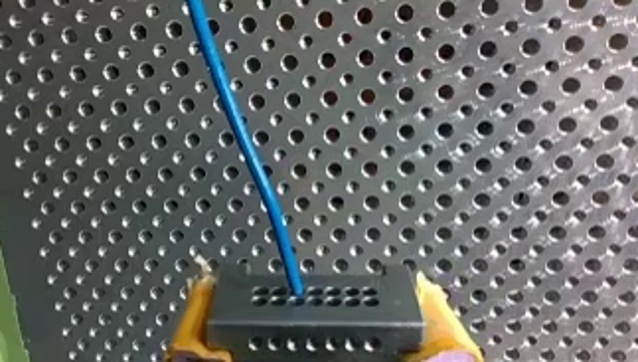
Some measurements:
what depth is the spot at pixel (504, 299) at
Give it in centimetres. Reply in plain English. From the viewpoint of this photo, the spot at pixel (504, 299) is 34.8 cm away.
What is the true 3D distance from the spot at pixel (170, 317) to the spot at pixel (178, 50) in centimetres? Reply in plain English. The distance from the spot at pixel (170, 317) to the spot at pixel (178, 50) is 17.2 cm.
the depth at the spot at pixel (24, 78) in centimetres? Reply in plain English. From where the picture was taken, the spot at pixel (24, 78) is about 34.0 cm away.
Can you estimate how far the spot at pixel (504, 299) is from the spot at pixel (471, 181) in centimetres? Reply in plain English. Going straight from the spot at pixel (471, 181) to the spot at pixel (504, 299) covers 7.7 cm.
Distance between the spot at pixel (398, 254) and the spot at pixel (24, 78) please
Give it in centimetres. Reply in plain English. A straight line from the spot at pixel (398, 254) to the spot at pixel (24, 78) would be 23.6 cm long.
